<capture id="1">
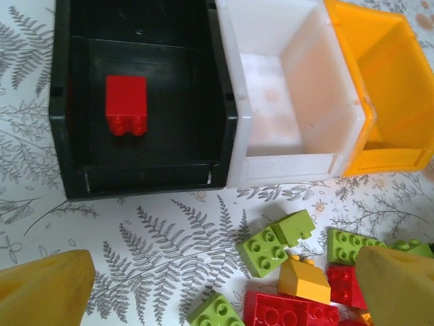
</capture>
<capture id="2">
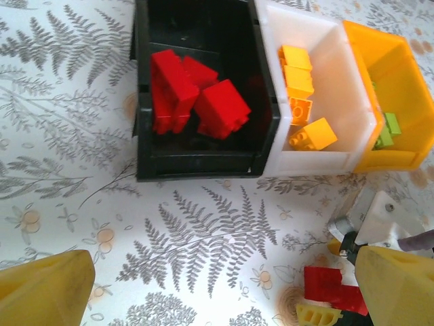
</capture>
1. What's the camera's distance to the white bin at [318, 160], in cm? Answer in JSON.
{"answer_cm": 28}
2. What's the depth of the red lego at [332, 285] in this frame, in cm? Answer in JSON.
{"answer_cm": 26}
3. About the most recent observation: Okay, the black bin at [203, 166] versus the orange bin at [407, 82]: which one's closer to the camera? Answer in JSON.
{"answer": "black bin"}
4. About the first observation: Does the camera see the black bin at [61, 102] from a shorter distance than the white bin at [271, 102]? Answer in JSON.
{"answer": true}
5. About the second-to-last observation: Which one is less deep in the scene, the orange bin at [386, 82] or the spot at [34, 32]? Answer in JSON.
{"answer": "spot at [34, 32]"}
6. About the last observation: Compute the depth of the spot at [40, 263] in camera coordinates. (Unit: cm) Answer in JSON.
{"answer_cm": 8}
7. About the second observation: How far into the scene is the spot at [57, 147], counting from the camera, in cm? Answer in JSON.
{"answer_cm": 23}
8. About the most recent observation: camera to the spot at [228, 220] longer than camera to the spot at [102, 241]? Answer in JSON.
{"answer": true}
